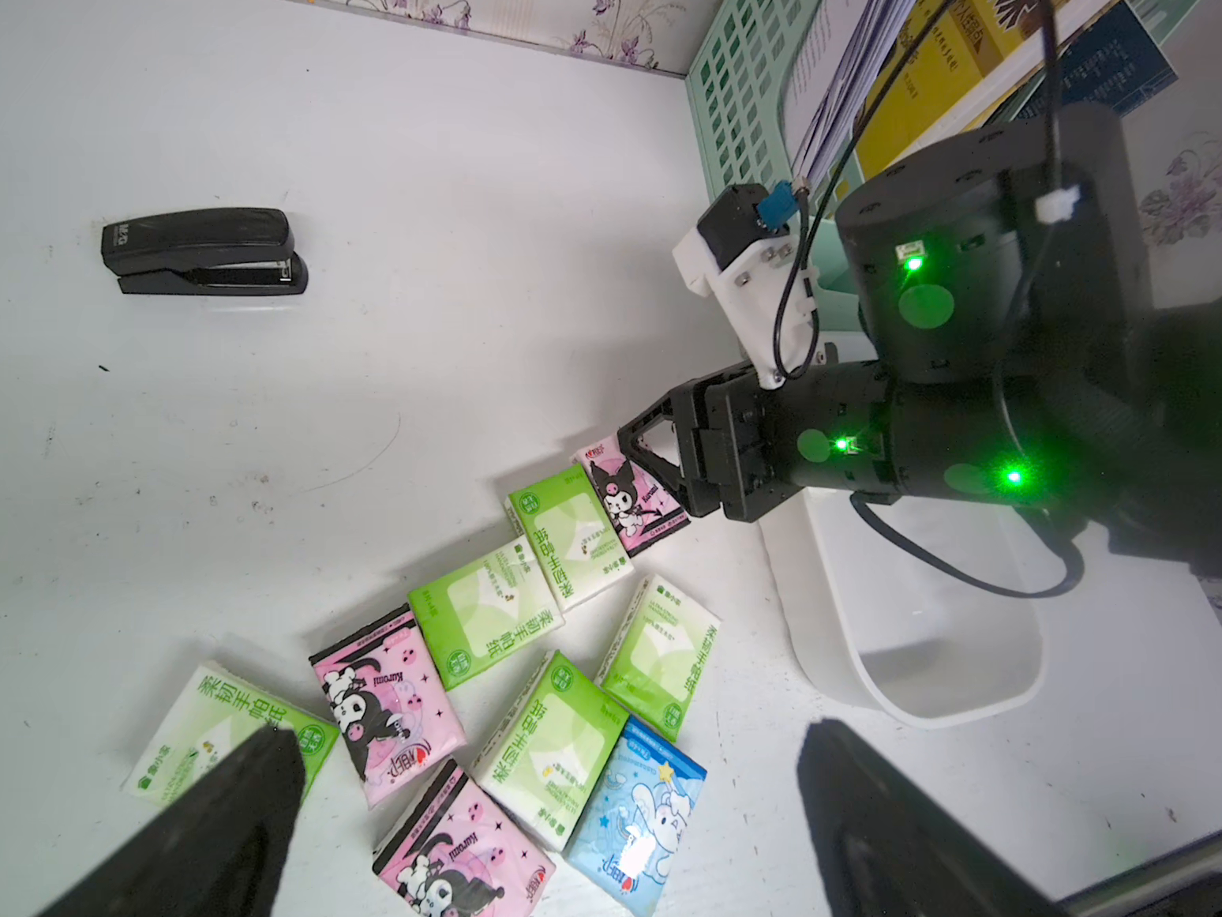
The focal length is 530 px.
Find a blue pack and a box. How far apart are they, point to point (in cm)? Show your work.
Blue pack: at (629, 833), depth ≈ 27.2 cm
Box: at (545, 754), depth ≈ 27.5 cm
Offset across the image ≈ 5.7 cm
Depth offset = 27.5 - 27.2 = 0.3 cm
Straight-line distance = √(offset across the image² + depth offset²) = √(5.7² + 0.3²) = 5.7 cm
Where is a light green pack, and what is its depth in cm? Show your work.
Position in the image: (661, 648)
Edge pixels: (634, 712), (687, 596)
Size in pixels = √((687 - 634)² + (712 - 596)²) = 128 px
Actual size ≈ 7.0 cm
Distance = focal length × actual size / size in pixels = 530 × 7.0 / 128 = 29.0 cm
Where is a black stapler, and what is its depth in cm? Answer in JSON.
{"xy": [224, 250], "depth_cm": 31.5}
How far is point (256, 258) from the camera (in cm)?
32.3
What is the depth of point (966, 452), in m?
0.18
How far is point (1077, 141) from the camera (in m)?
0.14
